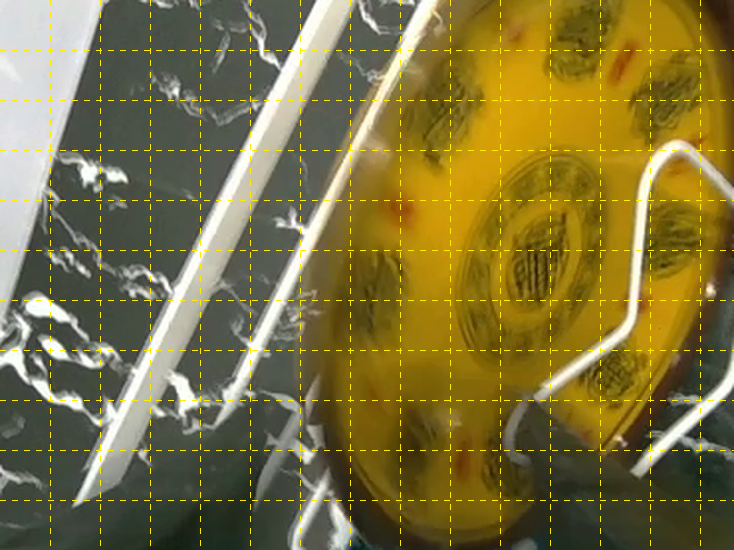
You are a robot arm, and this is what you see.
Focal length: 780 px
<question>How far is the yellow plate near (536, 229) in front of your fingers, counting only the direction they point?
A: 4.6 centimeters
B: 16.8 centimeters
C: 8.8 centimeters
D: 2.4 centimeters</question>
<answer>A</answer>
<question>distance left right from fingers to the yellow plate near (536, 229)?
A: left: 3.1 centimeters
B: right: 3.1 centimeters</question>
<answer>B</answer>
